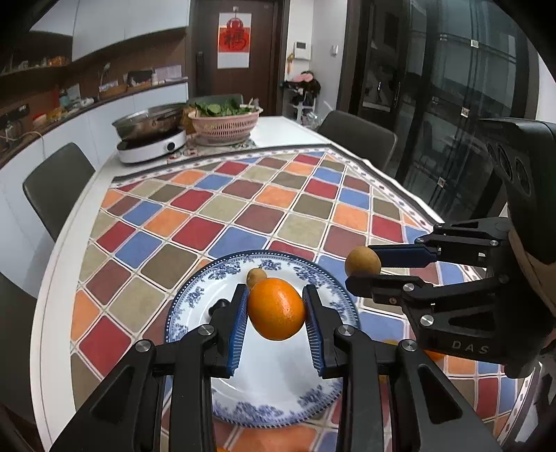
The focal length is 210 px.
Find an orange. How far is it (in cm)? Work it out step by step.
Pixel: (275, 305)
Edge pixels: (252, 323), (298, 293)
Apparent size = √((298 − 252)² + (323 − 293)²) = 55 px
Physical size ≈ 2.7 cm
Depth = focal length × physical size ÷ apparent size = 210 × 2.7 ÷ 55 = 10.3 cm
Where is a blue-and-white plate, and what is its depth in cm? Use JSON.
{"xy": [275, 388], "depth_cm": 17.1}
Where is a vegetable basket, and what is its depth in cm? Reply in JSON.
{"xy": [217, 129], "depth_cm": 56.2}
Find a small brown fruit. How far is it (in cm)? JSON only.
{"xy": [364, 259], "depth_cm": 13.7}
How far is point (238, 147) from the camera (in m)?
0.629
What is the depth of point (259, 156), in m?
0.568
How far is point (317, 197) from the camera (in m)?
0.429
